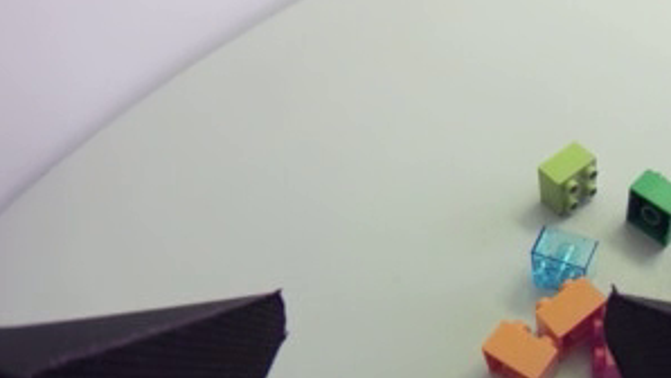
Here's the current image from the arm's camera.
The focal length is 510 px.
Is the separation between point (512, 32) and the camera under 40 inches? yes
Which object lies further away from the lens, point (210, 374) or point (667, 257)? point (667, 257)
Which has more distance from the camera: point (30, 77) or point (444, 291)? point (30, 77)
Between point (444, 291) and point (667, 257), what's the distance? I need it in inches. 5.2
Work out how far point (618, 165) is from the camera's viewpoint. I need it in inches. 11.6
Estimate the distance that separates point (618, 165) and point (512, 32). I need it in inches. 7.3
